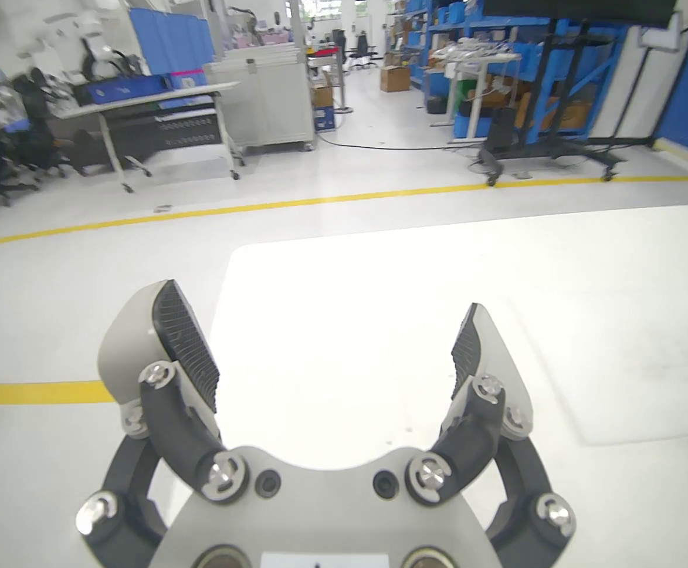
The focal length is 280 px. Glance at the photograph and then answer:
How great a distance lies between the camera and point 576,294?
0.385 m

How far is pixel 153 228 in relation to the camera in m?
1.918

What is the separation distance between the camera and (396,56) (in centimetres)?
480.6

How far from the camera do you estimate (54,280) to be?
5.099ft

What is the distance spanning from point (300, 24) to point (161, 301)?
10.027 feet

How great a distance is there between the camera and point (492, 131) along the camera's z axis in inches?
92.05

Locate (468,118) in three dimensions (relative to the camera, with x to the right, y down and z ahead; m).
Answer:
(1.249, -1.656, 2.826)

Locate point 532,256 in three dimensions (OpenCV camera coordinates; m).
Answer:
(0.296, -0.043, 0.446)

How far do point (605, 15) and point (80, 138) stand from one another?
4.351 m

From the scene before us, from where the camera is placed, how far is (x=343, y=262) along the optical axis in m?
0.455

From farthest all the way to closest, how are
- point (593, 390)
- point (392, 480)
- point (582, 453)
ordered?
point (593, 390) > point (582, 453) > point (392, 480)

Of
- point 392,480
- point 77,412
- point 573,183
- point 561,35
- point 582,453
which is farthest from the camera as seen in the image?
point 573,183

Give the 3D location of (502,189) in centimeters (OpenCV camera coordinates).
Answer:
(121.4, -72.3, 217.2)

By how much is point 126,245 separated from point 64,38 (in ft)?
8.256

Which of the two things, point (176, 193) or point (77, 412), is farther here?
point (176, 193)

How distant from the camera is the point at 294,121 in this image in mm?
2745

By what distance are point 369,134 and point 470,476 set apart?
3602 mm

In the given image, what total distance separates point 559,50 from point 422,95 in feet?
9.554

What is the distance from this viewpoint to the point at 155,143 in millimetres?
2485

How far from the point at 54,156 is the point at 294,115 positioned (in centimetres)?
285.0

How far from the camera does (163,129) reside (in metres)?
2.409

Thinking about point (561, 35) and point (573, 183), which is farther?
point (573, 183)

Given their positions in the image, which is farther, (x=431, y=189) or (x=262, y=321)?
(x=431, y=189)
